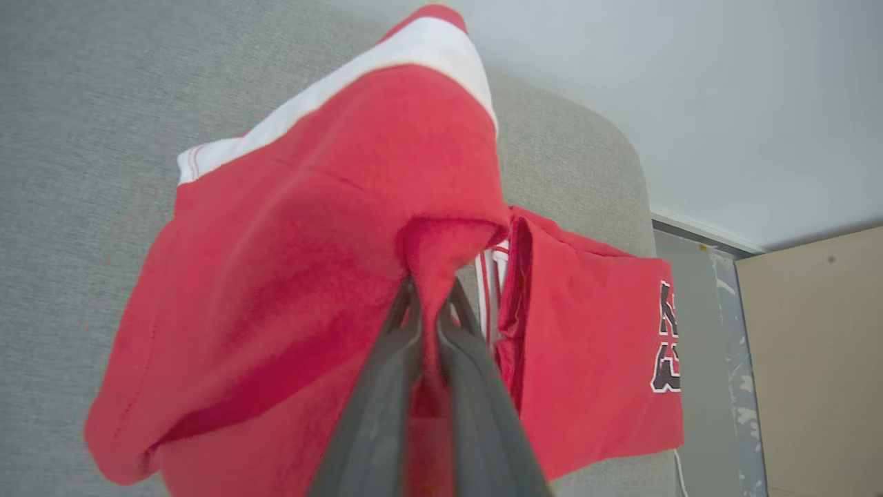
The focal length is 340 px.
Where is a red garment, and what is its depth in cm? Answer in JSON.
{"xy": [587, 347], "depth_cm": 22.8}
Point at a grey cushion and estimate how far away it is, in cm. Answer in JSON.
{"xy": [139, 78], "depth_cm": 18.9}
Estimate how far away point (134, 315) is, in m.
0.158
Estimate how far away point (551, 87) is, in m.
0.477
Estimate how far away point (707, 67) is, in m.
0.430
